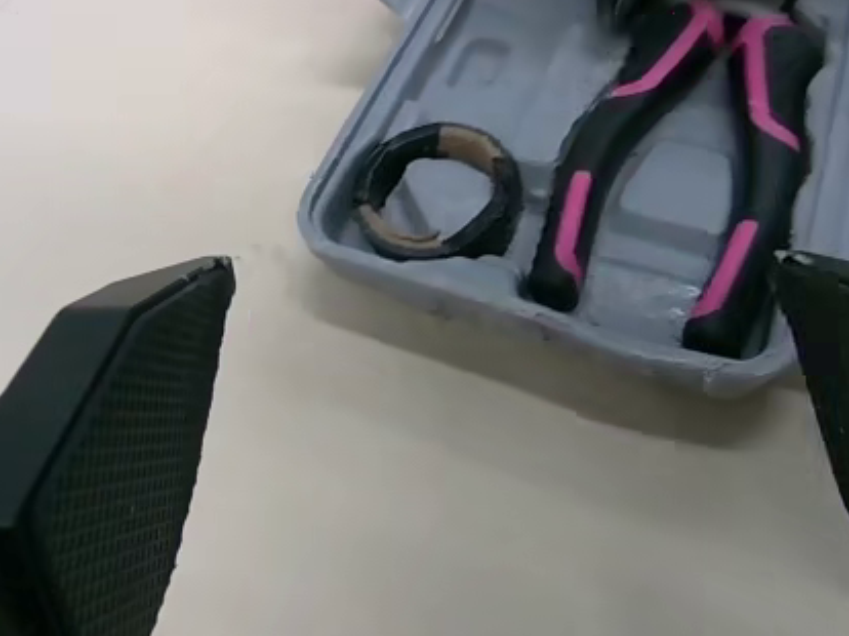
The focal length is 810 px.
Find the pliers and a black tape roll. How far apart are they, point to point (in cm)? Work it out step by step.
Pliers: pixel (739, 15), depth ≈ 22.8 cm
Black tape roll: pixel (441, 140), depth ≈ 22.5 cm
Difference across the image ≈ 9.2 cm
Depth difference = 22.8 - 22.5 = 0.3 cm
Distance = √(difference across the image² + depth difference²) = √(9.2² + 0.3²) = 9.2 cm
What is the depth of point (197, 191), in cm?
25.5
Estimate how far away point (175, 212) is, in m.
0.25
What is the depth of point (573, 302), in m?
0.19
